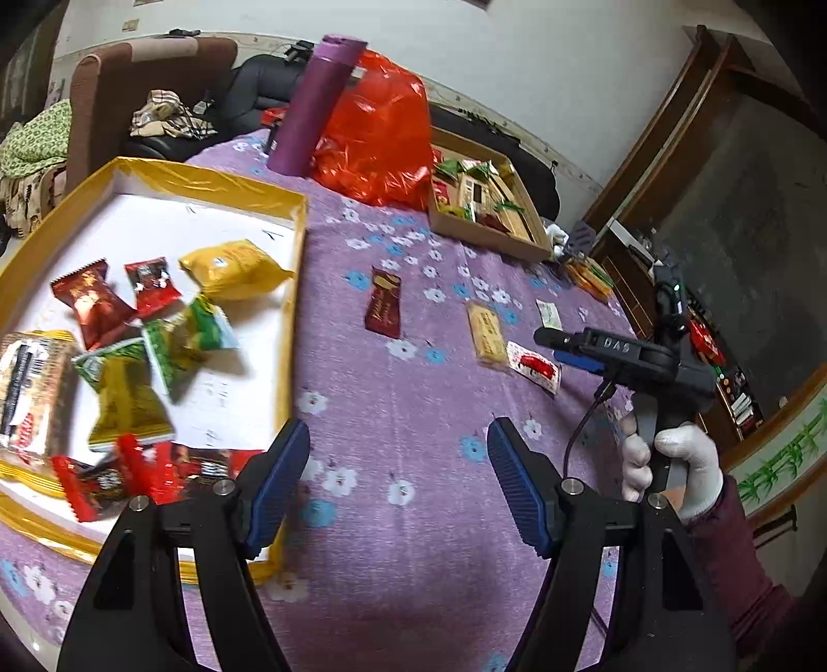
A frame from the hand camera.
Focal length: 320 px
> What would you say the width of the red bar at 383,309 is?
3.0 centimeters
